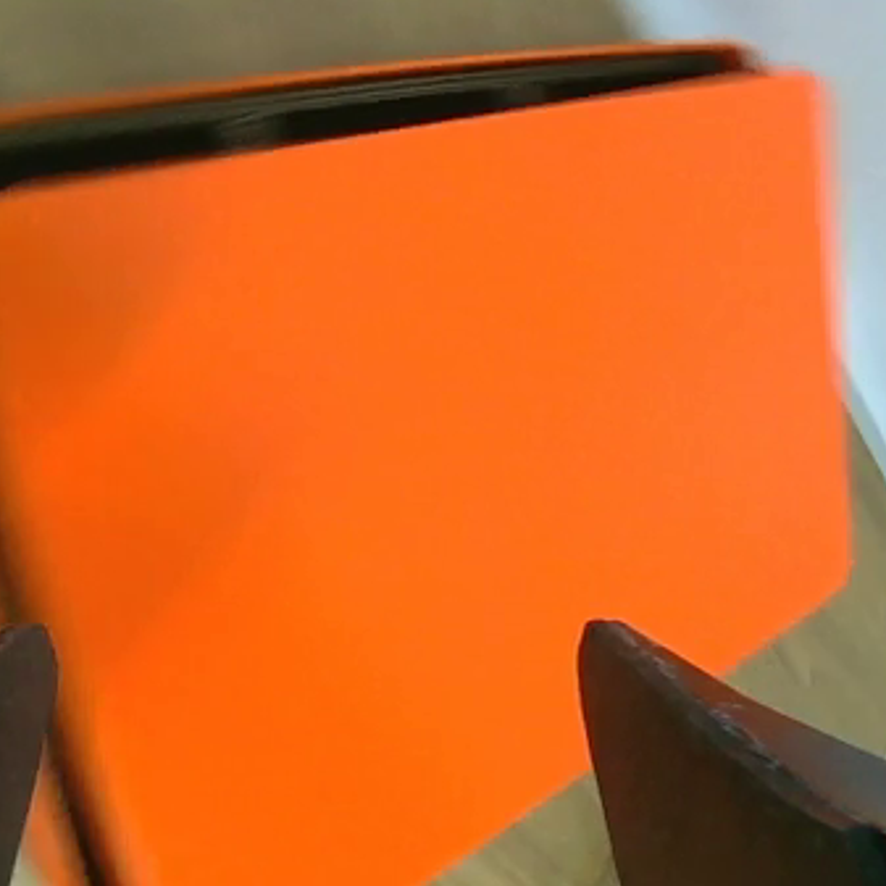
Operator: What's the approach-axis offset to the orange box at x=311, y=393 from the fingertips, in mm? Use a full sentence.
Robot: The axial distance from the jaws to the orange box at x=311, y=393 is 107 millimeters.
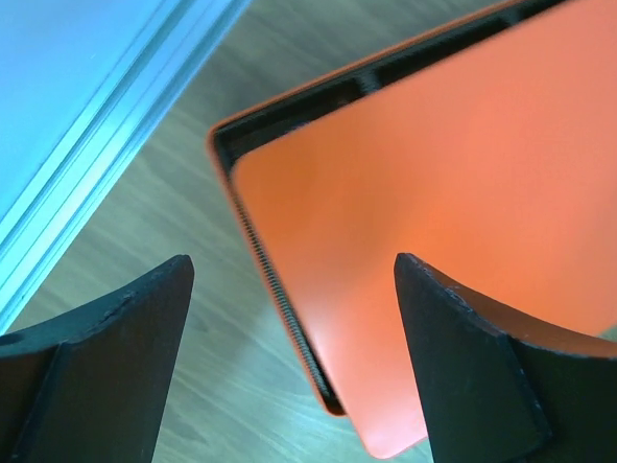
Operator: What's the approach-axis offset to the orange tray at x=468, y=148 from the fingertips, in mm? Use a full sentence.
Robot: The axial distance from the jaws to the orange tray at x=468, y=148 is 95 millimeters.
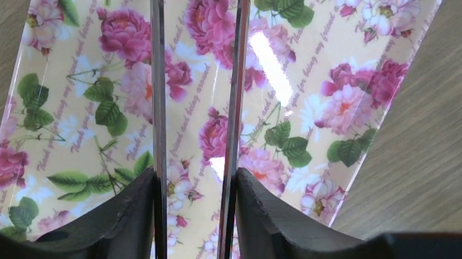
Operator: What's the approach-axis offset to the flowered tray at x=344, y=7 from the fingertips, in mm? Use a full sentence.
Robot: The axial distance from the jaws to the flowered tray at x=344, y=7 is 101 millimeters.
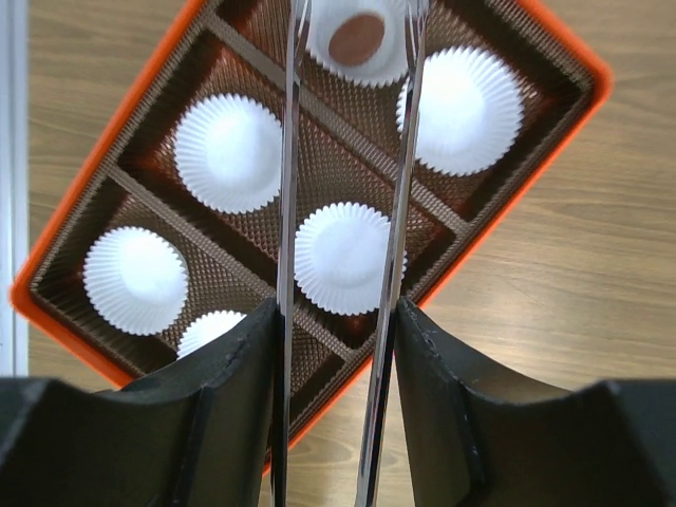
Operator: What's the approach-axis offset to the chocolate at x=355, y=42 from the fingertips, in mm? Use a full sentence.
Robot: The axial distance from the jaws to the chocolate at x=355, y=42 is 166 millimeters.
